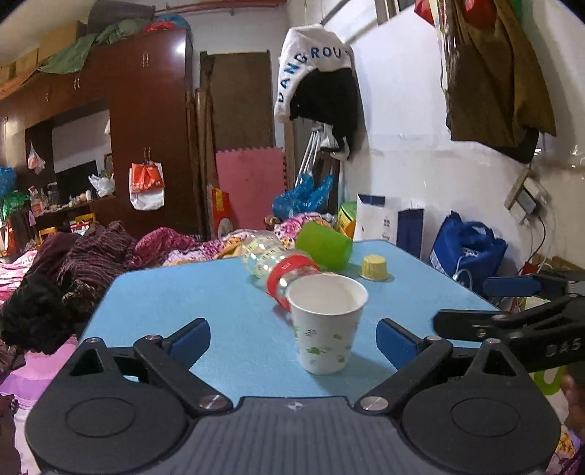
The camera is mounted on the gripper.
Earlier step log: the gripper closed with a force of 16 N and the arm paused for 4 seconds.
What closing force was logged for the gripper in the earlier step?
The logged closing force was 16 N.

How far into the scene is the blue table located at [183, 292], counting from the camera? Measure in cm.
39.8 cm.

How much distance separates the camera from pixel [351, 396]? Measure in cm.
21.7 cm.

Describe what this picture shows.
A black gripper reaches toward a white cup on a blue tabletop, with more items lying behind it and a cluttered room with wardrobes, bags and hanging clothes in the background.

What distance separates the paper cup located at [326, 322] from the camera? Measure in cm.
21.4 cm.

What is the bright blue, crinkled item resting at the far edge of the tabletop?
It looks like a blue plastic bag.

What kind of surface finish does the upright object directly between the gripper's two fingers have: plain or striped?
Plain, with no stripes

